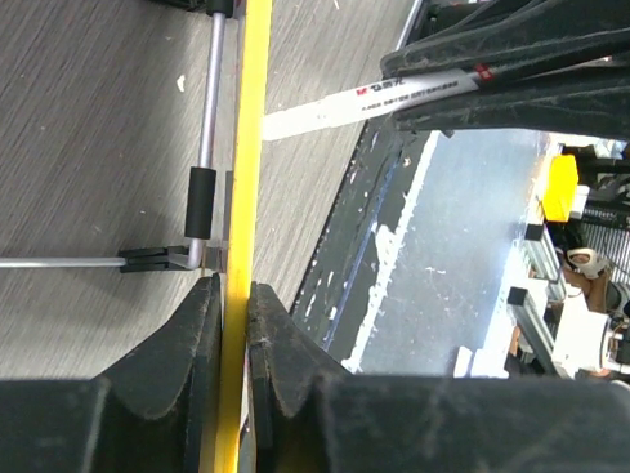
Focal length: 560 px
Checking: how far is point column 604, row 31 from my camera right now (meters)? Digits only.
0.148

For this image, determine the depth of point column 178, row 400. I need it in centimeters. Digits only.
7.2

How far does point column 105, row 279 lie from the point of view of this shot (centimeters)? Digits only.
30.4

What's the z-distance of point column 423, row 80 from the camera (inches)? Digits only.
7.0

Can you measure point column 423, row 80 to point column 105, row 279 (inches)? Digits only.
8.3

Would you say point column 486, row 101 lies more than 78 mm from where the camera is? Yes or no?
yes

